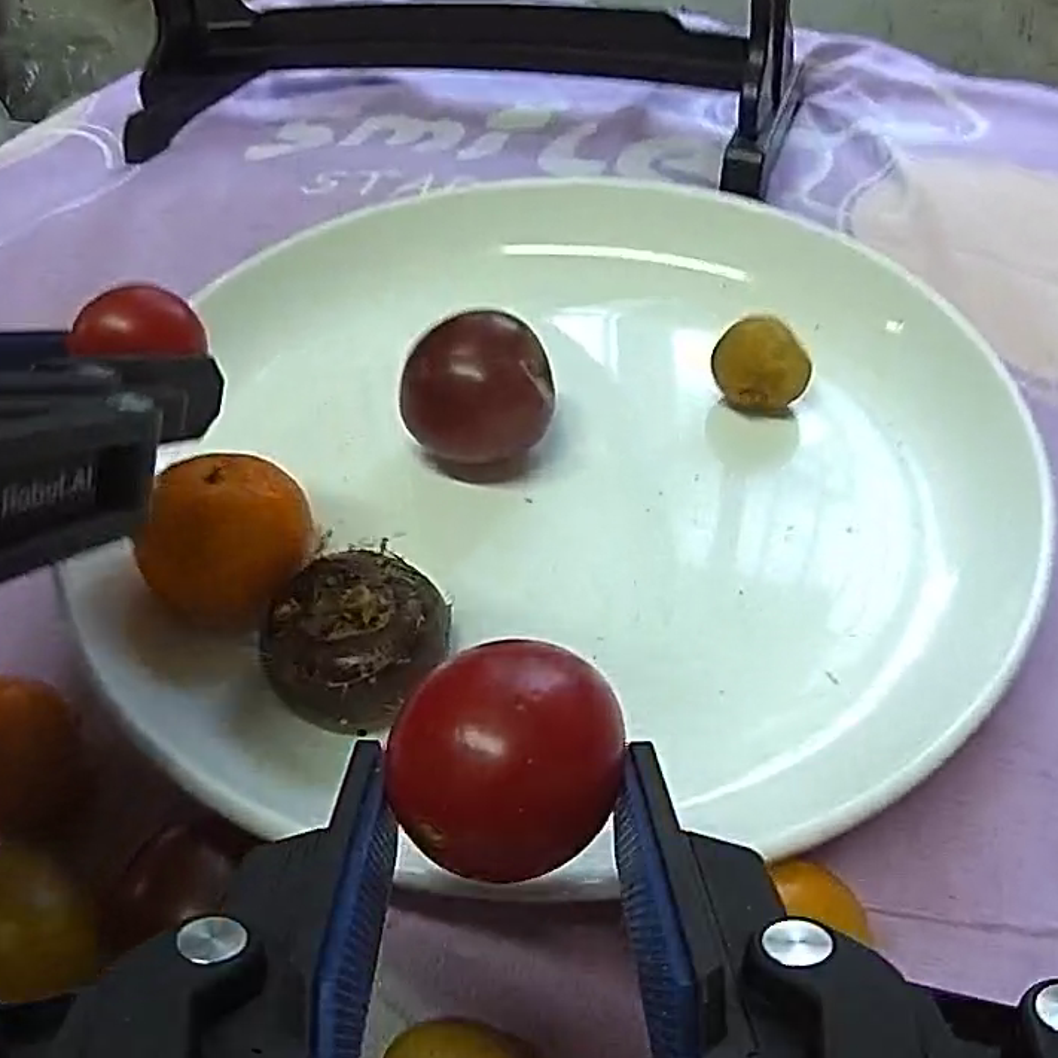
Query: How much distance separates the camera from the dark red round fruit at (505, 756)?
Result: 10.2 centimeters
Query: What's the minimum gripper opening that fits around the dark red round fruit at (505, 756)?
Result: 2.8 centimeters
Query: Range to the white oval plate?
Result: 21.4 centimeters
